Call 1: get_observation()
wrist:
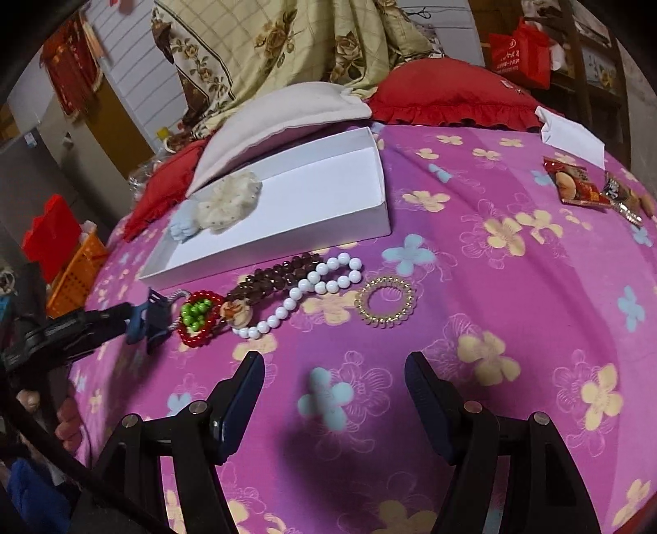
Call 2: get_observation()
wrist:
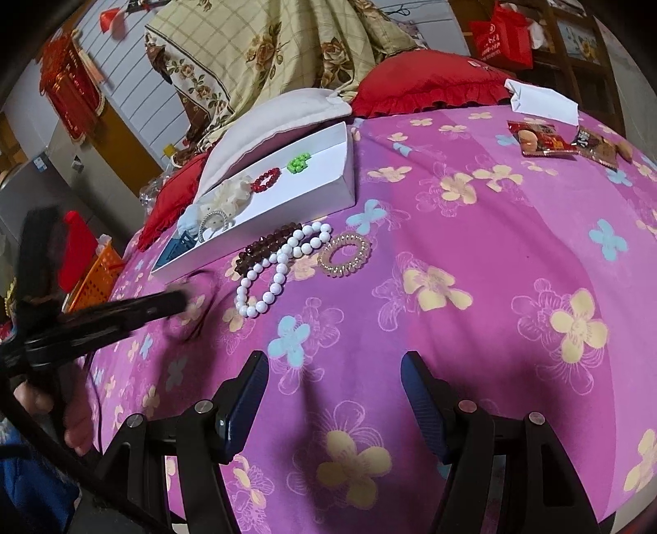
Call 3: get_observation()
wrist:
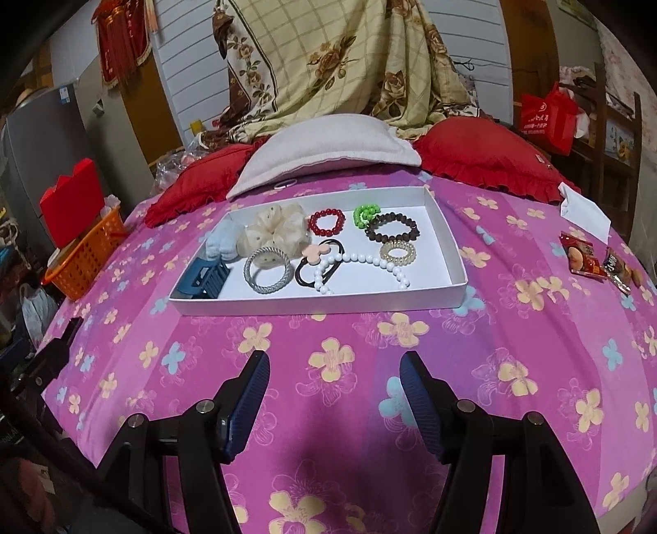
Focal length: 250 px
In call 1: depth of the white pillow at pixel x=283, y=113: 39 cm
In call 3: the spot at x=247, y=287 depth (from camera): 30 cm
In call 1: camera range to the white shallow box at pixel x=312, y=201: 28 cm
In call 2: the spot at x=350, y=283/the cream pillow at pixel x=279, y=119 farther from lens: the cream pillow at pixel x=279, y=119
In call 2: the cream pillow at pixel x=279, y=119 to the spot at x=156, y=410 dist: 53 cm
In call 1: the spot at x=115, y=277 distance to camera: 44 cm
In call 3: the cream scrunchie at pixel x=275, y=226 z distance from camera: 34 cm
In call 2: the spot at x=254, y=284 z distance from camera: 23 cm
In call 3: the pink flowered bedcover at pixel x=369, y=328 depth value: 23 cm
